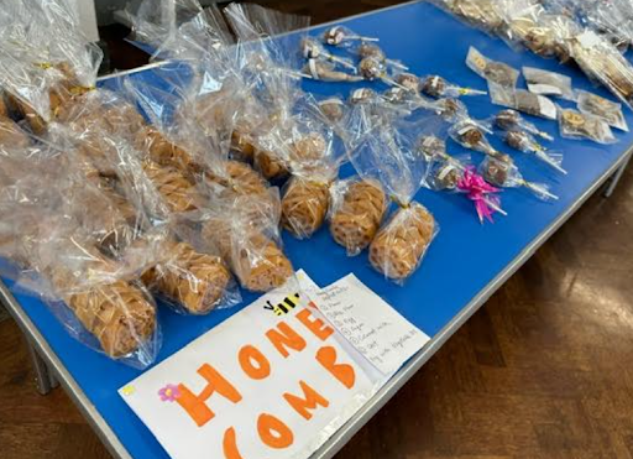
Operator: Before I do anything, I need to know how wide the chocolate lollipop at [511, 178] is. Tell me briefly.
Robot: About 0.04m.
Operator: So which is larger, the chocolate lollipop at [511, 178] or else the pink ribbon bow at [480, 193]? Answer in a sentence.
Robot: The chocolate lollipop is the bigger object.
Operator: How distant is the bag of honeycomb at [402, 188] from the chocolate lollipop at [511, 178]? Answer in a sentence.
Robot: I get 0.26m.
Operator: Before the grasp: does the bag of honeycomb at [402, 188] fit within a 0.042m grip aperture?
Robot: No
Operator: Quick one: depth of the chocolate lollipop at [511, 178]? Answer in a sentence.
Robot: It's roughly 1.44m from the lens.
